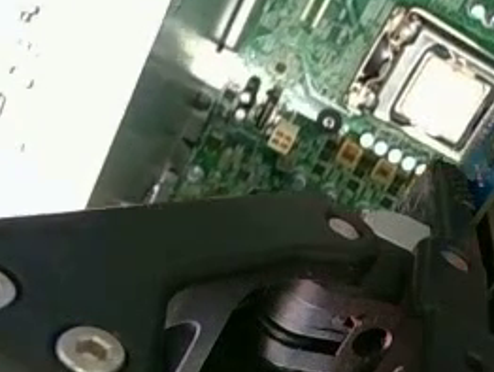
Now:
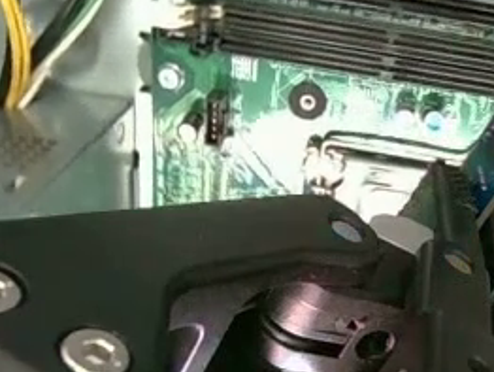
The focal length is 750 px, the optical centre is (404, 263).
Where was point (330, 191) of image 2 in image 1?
[402, 46]
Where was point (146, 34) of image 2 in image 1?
out of view
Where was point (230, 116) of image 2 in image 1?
out of view
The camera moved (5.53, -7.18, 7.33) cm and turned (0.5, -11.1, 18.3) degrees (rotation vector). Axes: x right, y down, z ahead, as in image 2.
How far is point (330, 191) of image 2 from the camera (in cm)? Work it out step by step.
Same point in image 1: (402, 46)
Lens distortion: small
Corrected for the turn = (402, 46) rotated by (-0.5, 11.1, -18.3) degrees = (478, 40)
Parallax in y = 40 - 191 = -151 px
Pixels from centre = 40 - 263 = -223 px
Depth = (focal length * move down - pixels from centre * move ahead) / parallax = (750 * (-7.18) - (-223) * 7.33) / (-151) = (-5385 - (-1634.59)) / (-151) = -3750.41 / (-151) = 24.8 cm
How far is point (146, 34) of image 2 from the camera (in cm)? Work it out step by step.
Same point in image 1: out of view, so can't triangulate
Depth by eye: about 23.8 cm
